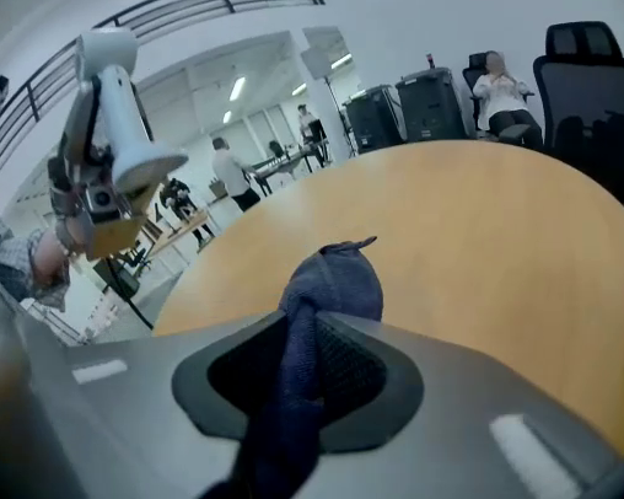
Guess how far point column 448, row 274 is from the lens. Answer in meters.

0.183

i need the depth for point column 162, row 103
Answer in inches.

72.5

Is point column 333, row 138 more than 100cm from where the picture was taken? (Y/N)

Y

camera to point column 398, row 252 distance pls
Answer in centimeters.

24.0

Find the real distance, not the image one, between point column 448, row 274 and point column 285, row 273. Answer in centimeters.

23.0

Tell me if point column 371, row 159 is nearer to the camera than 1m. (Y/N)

Y

